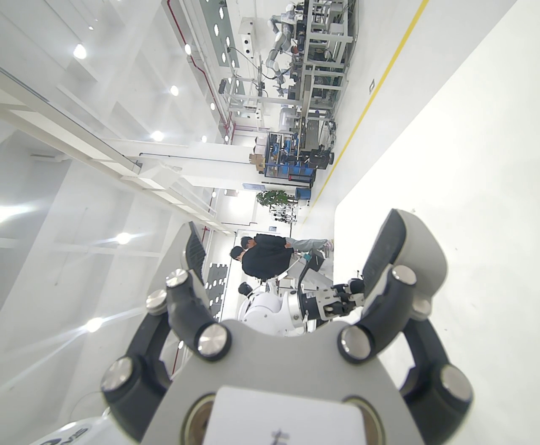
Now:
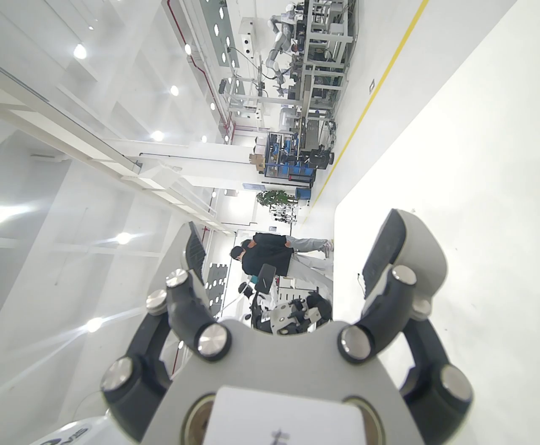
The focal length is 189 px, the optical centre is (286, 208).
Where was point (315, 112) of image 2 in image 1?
[315, 112]
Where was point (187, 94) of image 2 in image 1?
[186, 94]
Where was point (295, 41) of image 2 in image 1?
[295, 41]
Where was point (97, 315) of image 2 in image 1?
[97, 315]
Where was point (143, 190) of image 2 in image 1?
[143, 190]
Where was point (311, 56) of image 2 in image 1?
[311, 56]
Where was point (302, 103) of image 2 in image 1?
[302, 103]
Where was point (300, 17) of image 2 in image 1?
[300, 17]
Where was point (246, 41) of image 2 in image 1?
[246, 41]
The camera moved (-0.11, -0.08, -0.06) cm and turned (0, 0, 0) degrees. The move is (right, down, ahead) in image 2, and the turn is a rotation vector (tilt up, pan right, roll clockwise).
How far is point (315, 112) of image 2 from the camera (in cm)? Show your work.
Match in image 1: (315, 112)
Lens distortion: small
Corrected for the turn = (315, 112) rotated by (0, 0, 0) degrees = (315, 112)
Parallax in x = 315 − 315 = 0 px, too small to triangulate
Depth ≈ 422.9 cm
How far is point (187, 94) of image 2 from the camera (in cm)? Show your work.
Match in image 1: (186, 94)
Lens distortion: small
Corrected for the turn = (186, 94) rotated by (0, 0, 0) degrees = (186, 94)
Parallax in x = 186 − 187 = -1 px, too small to triangulate
Depth ≈ 535.9 cm
